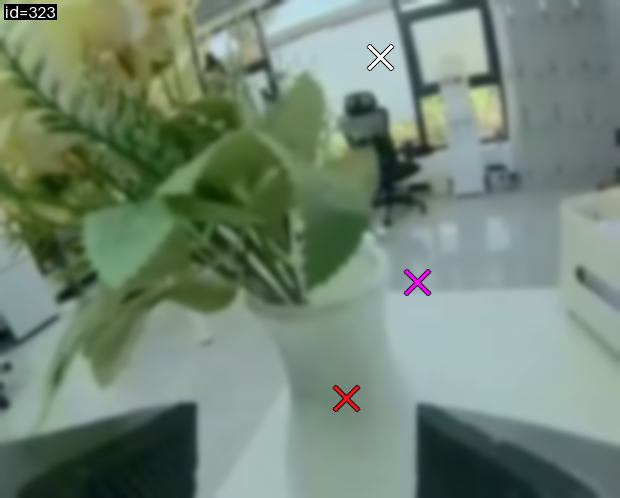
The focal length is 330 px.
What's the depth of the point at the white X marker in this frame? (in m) 3.35
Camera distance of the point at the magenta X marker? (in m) 1.91
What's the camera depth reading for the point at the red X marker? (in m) 0.15
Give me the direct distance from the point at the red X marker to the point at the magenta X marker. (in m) 1.88
